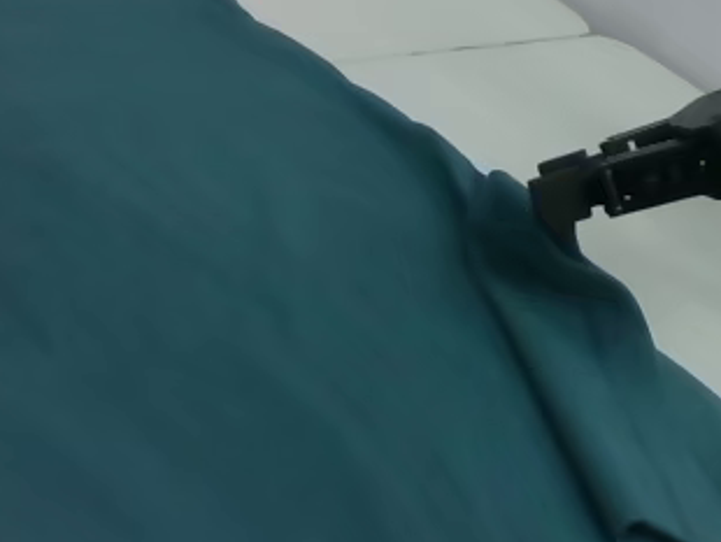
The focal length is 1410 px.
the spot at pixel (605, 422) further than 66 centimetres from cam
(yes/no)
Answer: No.
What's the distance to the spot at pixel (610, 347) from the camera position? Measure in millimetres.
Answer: 521 millimetres.
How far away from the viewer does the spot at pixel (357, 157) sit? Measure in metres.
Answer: 0.581 metres.
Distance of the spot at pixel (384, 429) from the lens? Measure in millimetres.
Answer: 432 millimetres.
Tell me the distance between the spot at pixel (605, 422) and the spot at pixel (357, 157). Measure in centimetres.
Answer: 16.6 centimetres.
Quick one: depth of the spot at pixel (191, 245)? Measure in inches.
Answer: 18.8 inches.
